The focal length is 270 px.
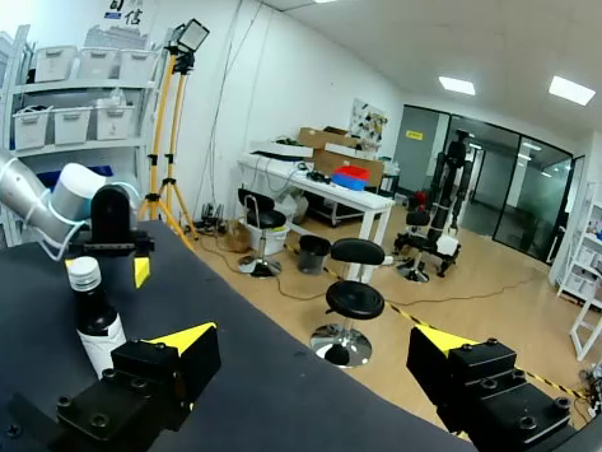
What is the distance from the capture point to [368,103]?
381.4 centimetres

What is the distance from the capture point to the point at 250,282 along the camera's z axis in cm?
190.3

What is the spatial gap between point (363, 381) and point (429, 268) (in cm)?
177.0

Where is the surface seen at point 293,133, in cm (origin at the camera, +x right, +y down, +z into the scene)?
(-9.9, -110.0, 304.7)

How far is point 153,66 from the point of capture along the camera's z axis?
4.642ft

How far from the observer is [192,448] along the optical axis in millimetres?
221

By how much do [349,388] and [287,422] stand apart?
0.372ft

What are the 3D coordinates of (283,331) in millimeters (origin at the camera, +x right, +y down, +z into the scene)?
(-34, 193, 465)

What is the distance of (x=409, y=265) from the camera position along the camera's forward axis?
8.247 ft

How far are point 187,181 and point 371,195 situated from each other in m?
1.66

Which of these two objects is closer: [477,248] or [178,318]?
[178,318]

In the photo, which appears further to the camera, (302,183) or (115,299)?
(302,183)

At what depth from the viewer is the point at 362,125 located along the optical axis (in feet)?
12.79

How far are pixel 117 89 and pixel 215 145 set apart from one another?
1243mm

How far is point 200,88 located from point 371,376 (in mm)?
2549

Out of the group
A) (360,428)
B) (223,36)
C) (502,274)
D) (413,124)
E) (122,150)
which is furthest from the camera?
(413,124)

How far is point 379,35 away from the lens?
240.6 centimetres

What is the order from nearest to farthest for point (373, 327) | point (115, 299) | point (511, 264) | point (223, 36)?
1. point (115, 299)
2. point (373, 327)
3. point (223, 36)
4. point (511, 264)

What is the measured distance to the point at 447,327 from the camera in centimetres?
163.6

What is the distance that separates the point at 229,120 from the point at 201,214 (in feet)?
3.20

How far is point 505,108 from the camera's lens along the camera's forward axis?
119.71 inches

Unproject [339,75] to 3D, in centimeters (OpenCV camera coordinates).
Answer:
(48.3, -203.2, 319.0)

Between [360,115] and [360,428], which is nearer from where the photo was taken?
[360,428]
